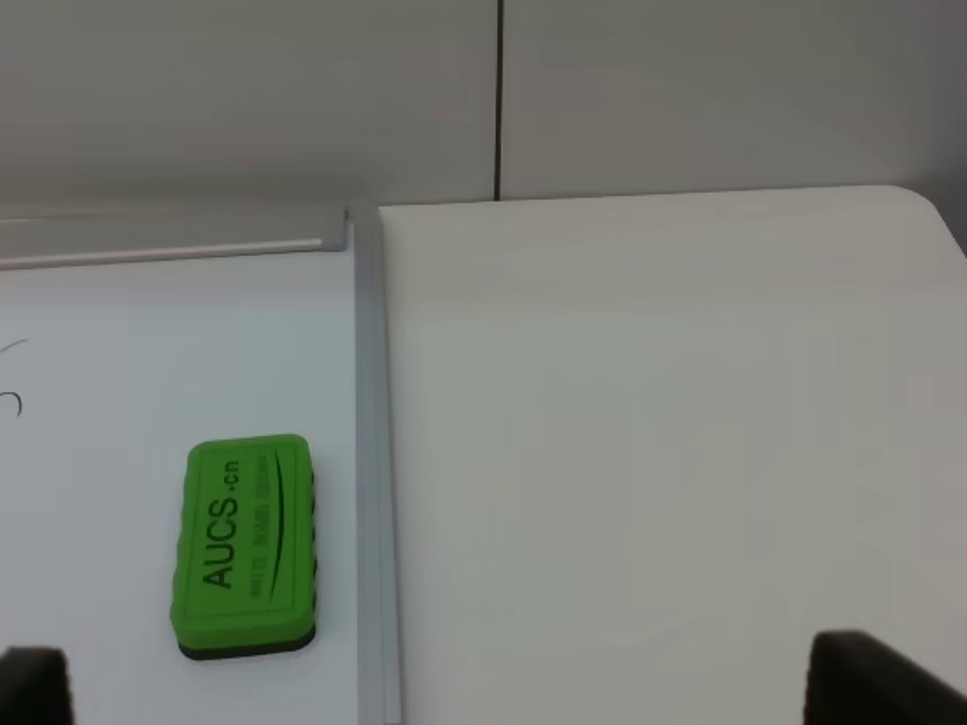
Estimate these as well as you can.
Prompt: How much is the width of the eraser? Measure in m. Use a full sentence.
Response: The eraser is roughly 0.057 meters across.

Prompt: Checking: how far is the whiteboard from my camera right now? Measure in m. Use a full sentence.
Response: The camera's distance to the whiteboard comes out to 0.486 meters.

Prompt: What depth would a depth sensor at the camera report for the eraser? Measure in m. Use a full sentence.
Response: Relative to the camera, the eraser sits at a depth of 0.454 meters.

